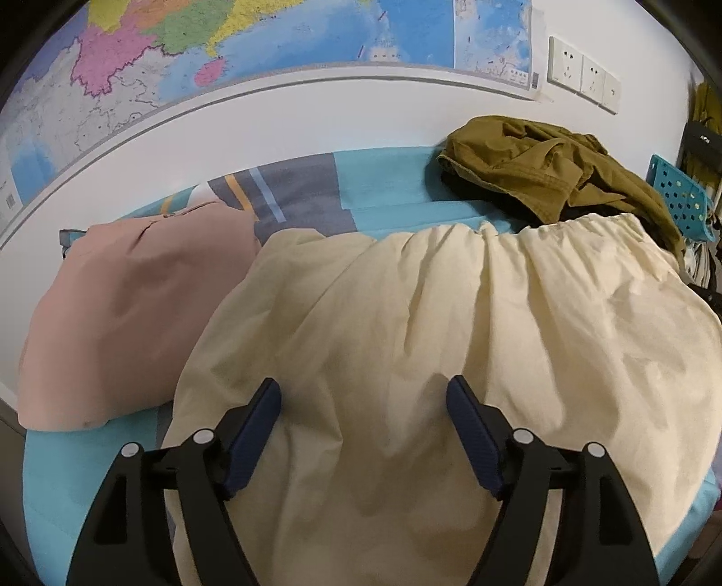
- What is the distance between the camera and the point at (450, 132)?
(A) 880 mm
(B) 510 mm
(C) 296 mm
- C
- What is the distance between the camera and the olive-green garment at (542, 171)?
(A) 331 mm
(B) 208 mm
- B
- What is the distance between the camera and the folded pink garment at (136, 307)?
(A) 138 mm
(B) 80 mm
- A
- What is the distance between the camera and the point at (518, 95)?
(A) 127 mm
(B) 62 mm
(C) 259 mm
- C
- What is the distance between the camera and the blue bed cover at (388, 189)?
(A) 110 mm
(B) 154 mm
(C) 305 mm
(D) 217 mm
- C
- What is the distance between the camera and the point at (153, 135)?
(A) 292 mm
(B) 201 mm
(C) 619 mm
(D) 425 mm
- B
